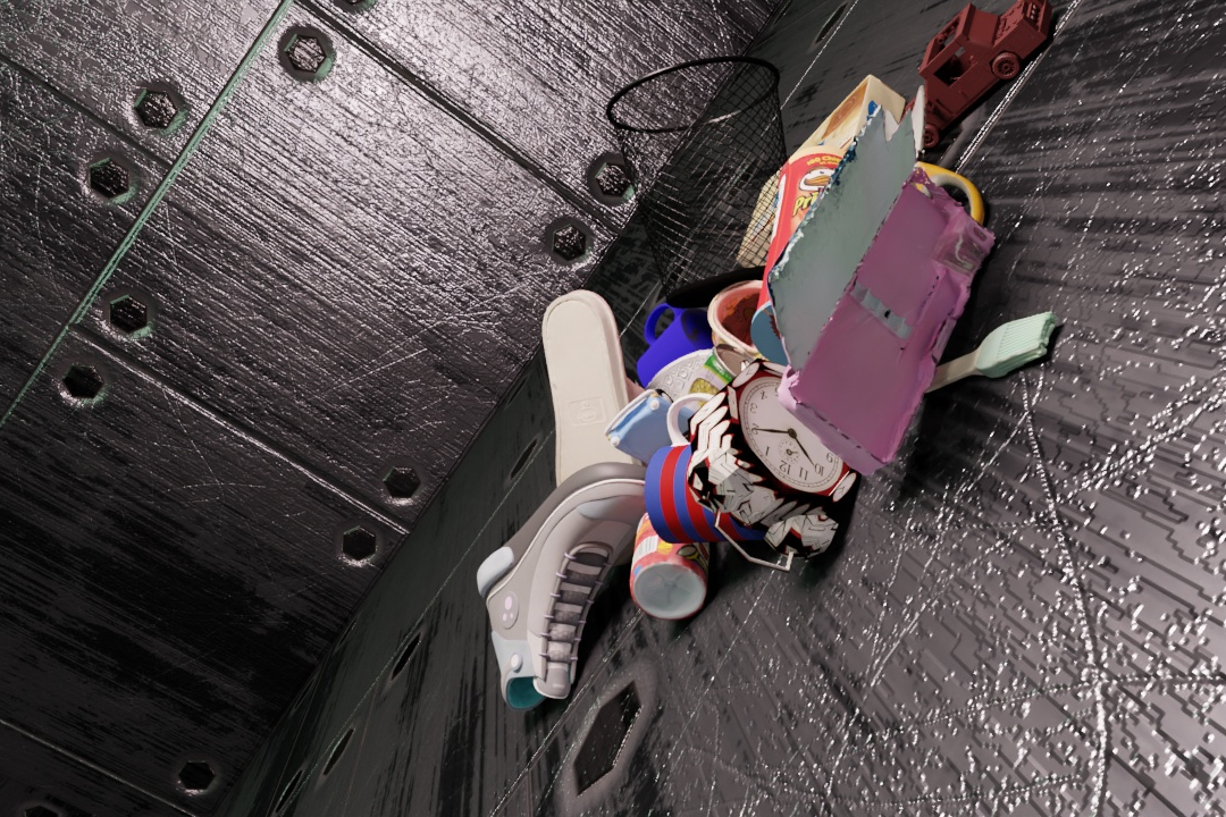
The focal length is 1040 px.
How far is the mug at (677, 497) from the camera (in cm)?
77.7
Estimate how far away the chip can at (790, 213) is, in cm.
92.9
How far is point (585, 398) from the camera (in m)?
0.997
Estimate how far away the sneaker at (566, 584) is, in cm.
94.8
